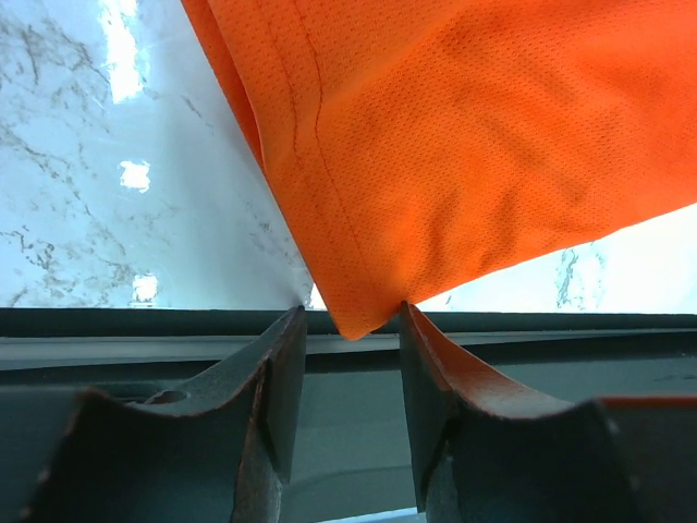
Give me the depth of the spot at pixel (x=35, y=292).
120 millimetres
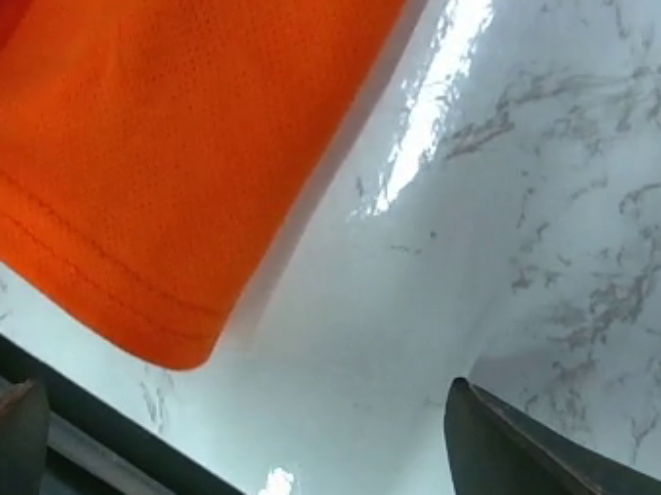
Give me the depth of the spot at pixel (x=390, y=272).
155 millimetres
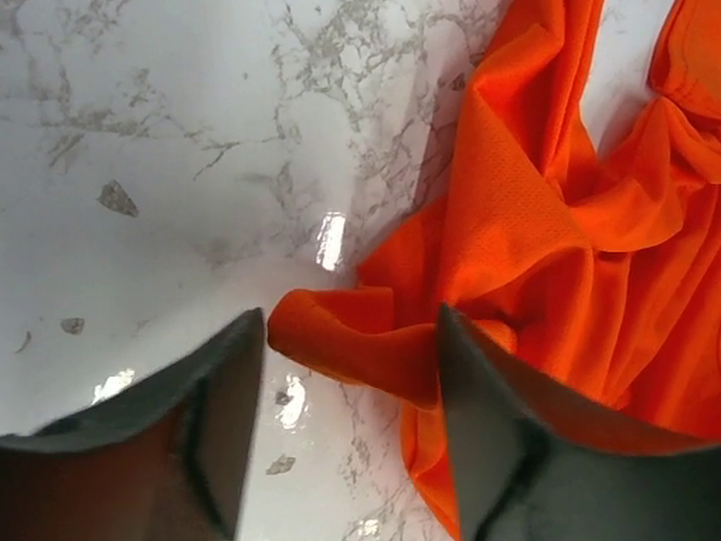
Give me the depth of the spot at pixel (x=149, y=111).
139 millimetres
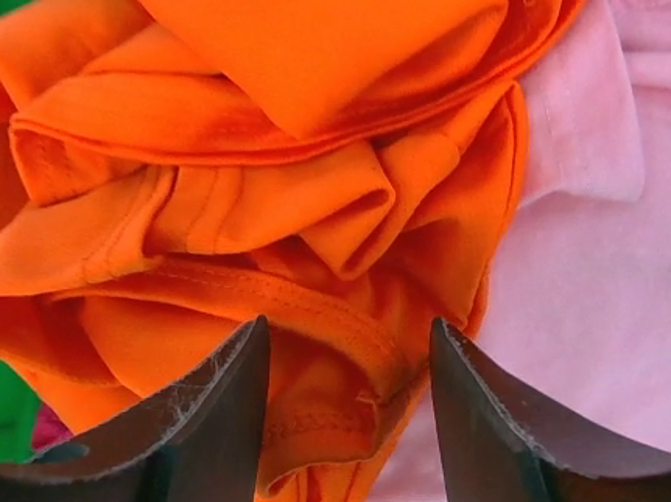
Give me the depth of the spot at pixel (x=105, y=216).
175 millimetres
